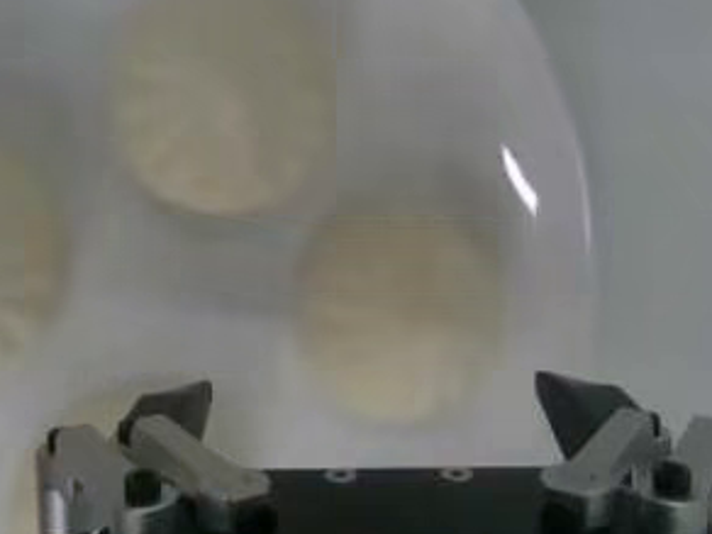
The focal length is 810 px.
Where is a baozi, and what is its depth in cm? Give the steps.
Position in the image: (396, 313)
Opposite edges: (399, 213), (399, 420)
Apparent size = 420 − 213 = 207 px
Actual size ≈ 8.1 cm
Distance = focal length × actual size / apparent size = 810 × 8.1 / 207 = 31.7 cm
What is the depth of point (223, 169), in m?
0.285
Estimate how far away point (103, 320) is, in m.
0.274
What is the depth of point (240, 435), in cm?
29.3
